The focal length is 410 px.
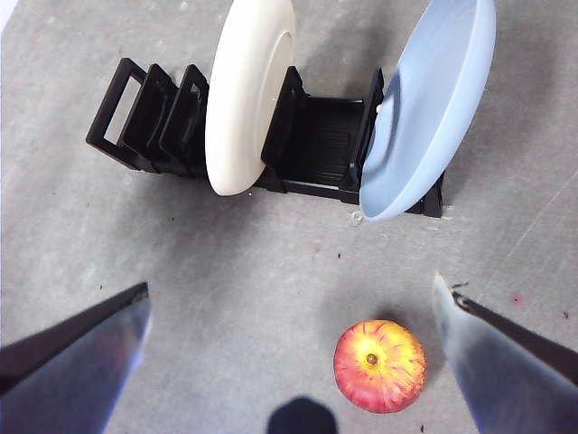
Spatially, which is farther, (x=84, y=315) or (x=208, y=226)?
(x=208, y=226)

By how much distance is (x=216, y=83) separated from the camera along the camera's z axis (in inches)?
11.32

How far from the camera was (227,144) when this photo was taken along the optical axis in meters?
0.310

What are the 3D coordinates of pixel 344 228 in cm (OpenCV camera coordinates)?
(5.0, 1.3, 41.6)

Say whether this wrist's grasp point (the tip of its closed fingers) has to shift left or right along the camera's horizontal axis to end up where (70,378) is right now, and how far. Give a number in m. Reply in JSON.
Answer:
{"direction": "left", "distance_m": 0.049}

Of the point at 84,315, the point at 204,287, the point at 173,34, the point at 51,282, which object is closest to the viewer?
the point at 84,315

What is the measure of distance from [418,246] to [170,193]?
1.004ft

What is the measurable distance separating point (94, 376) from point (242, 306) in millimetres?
333

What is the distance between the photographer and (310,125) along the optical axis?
1.526ft

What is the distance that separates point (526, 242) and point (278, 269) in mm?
231

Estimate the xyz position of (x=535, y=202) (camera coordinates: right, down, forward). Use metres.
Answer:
(0.211, -0.012, 0.361)

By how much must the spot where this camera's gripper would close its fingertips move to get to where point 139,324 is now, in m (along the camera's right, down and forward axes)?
(-0.045, 0.005, -0.016)

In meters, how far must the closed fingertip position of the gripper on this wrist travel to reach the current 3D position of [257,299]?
0.298

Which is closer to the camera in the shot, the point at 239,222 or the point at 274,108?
the point at 274,108

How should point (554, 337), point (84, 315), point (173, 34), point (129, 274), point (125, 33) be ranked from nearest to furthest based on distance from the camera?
point (84, 315) < point (554, 337) < point (129, 274) < point (173, 34) < point (125, 33)

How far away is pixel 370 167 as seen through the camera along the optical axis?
0.403 meters

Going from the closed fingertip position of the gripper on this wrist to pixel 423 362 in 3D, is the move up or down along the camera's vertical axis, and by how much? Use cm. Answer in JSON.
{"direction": "down", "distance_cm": 8.5}

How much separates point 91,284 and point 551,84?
1.809 feet

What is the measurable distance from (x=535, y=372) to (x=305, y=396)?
1.054ft

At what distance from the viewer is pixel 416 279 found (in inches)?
14.78

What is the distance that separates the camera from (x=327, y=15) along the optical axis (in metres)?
0.519

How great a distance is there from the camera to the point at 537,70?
398 mm

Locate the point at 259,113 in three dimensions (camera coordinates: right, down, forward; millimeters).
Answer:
(-30, -85, 338)

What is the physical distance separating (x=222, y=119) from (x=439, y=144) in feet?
0.497

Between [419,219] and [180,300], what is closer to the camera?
[419,219]

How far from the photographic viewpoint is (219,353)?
417 mm

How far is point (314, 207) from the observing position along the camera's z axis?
1.429 ft
